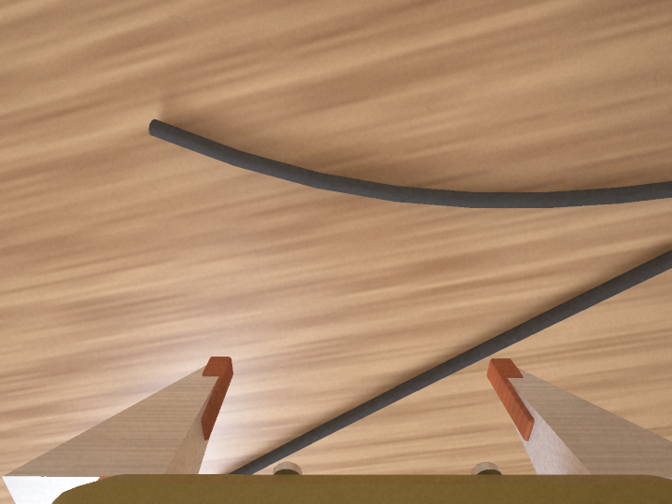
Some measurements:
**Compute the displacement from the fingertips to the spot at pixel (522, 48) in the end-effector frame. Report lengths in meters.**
0.051 meters to the right, 0.094 meters up, 0.037 meters forward

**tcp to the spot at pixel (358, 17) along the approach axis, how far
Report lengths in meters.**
approx. 0.039 meters

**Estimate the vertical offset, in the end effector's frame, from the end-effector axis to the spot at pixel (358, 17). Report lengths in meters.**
0.103 meters up

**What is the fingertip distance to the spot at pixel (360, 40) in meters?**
approx. 0.104 meters

